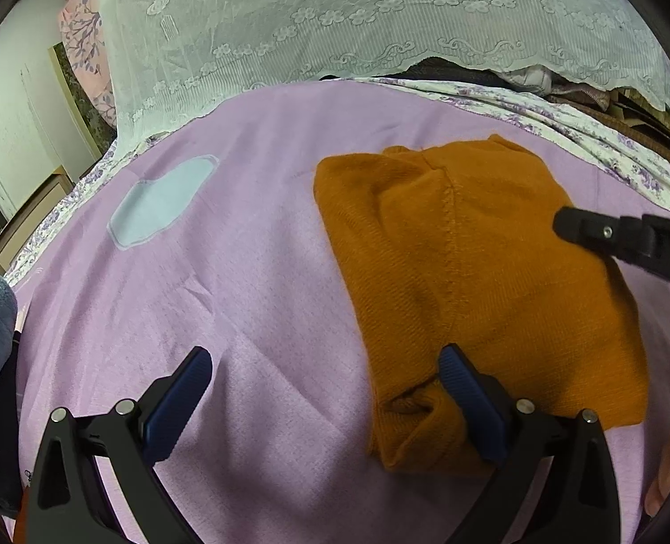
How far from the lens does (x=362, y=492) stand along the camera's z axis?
84mm

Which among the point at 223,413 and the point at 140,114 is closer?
the point at 223,413

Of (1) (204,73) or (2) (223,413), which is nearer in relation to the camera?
(2) (223,413)

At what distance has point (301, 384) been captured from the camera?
0.116 meters

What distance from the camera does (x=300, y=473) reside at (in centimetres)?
9.0

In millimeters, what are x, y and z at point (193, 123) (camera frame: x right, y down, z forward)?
(-321, -345, 501)

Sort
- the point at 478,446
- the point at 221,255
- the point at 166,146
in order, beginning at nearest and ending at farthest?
1. the point at 478,446
2. the point at 221,255
3. the point at 166,146

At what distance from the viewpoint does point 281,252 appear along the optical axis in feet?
0.545

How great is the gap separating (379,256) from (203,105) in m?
0.690

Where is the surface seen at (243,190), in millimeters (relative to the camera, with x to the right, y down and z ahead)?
(-82, -74, 228)

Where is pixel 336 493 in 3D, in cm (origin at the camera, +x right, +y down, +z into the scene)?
(0.2, 9.0, 8.4)

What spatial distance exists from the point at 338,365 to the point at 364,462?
1.84 inches

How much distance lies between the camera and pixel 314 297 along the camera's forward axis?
5.73 inches

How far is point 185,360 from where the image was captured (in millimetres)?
90

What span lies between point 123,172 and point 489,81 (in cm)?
76.6

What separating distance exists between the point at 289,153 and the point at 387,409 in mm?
247

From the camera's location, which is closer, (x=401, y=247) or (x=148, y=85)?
(x=401, y=247)

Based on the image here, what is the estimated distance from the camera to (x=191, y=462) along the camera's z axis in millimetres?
90

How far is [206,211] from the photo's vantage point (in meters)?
0.218

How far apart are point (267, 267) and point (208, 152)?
279 mm

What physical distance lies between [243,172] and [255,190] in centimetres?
5.2

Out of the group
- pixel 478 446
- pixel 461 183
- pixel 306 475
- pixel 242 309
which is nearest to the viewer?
pixel 478 446

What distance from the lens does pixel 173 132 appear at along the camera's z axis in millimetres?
503
